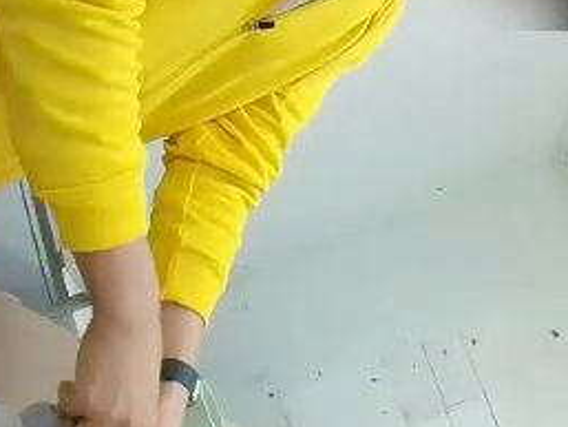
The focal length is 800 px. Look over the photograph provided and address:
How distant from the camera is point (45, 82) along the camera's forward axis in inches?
22.17

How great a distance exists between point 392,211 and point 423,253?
23.4 cm

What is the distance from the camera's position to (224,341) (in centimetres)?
307.8

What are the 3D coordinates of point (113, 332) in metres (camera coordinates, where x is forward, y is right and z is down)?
(0.621, -0.135, 0.094)

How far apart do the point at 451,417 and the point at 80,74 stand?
2.495 m

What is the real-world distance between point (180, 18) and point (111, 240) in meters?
0.215

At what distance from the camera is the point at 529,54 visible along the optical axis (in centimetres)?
281.0

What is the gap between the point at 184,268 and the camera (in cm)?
85.2

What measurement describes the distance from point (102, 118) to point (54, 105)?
3.7cm

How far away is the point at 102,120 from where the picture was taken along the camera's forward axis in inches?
22.71

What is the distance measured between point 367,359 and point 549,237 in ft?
2.974

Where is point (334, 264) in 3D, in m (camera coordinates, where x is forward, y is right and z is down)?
(3.192, 0.204, 0.199)

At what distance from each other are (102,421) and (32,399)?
0.309 meters

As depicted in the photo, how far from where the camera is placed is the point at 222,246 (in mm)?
878

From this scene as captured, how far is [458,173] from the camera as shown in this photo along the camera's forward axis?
10.642 feet

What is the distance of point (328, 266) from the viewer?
3195 millimetres

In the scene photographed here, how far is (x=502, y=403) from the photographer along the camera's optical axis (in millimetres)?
2795

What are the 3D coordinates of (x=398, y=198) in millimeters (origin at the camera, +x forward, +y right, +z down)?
(3240, 467, -68)
